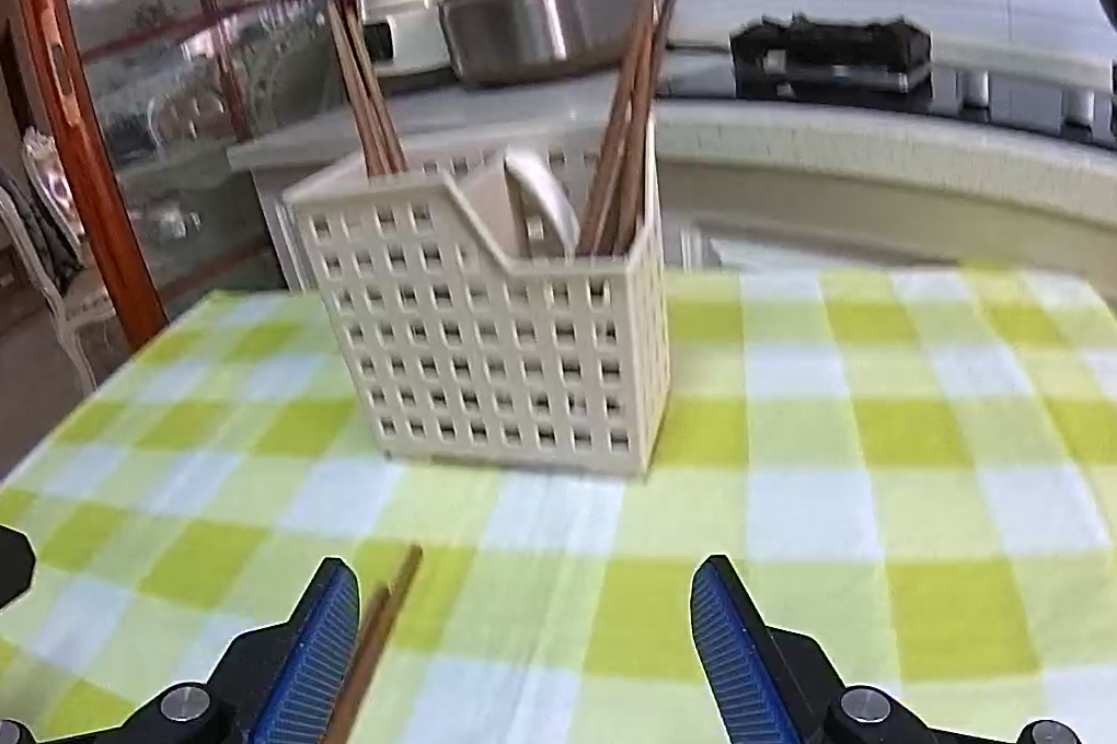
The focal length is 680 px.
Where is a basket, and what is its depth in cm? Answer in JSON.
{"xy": [492, 352], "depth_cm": 28.5}
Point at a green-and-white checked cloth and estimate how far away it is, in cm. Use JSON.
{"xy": [947, 476], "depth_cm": 26.4}
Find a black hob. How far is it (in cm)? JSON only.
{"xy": [1014, 111], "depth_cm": 44.5}
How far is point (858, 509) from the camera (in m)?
0.262
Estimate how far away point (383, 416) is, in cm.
33.3
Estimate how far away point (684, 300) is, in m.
0.448
